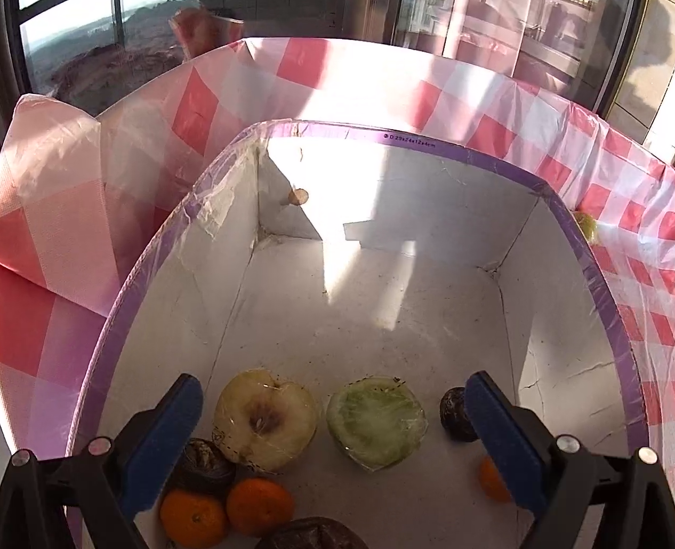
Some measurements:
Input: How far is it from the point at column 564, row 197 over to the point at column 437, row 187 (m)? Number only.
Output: 0.278
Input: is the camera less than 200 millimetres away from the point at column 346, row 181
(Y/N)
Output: N
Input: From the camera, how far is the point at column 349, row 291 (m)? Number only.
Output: 0.280
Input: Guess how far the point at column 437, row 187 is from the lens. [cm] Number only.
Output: 25.8
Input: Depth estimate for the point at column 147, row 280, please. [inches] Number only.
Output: 5.5
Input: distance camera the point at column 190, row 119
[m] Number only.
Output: 0.209
